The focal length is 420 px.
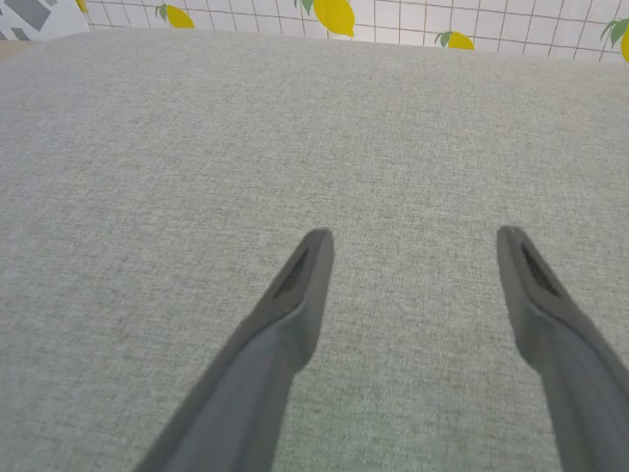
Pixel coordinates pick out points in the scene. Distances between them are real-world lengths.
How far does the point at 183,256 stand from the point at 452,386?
0.374ft

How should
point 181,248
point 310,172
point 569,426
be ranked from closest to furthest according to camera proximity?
point 569,426, point 181,248, point 310,172

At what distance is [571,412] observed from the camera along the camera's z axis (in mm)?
61

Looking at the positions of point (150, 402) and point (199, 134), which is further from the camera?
point (199, 134)

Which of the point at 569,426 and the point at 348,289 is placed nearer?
the point at 569,426

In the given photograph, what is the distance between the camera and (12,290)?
18.1cm

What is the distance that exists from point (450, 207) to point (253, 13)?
82.3cm

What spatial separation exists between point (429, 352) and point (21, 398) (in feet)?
0.424

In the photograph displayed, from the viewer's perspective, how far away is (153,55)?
0.332 m

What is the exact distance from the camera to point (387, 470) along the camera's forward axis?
0.387 ft

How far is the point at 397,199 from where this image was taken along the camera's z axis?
186 mm

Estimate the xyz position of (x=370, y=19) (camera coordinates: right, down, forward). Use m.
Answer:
(0.104, -0.420, 0.783)

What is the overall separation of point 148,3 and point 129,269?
3.024ft

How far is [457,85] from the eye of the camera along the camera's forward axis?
0.260 m

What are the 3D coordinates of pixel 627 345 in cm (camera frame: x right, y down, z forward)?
(10.5, 3.8, 12.6)

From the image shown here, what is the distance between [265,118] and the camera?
24.5 centimetres

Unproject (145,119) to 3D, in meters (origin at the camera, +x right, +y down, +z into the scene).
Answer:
(-0.095, -0.067, 0.257)

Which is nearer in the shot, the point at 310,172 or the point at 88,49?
the point at 310,172

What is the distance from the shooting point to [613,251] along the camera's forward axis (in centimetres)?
15.1

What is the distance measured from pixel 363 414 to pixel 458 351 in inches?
1.43

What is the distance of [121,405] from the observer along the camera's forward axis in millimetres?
143

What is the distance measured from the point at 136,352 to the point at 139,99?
179 millimetres

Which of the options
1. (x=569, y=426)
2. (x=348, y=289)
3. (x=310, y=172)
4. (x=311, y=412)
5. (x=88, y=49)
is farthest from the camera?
(x=88, y=49)
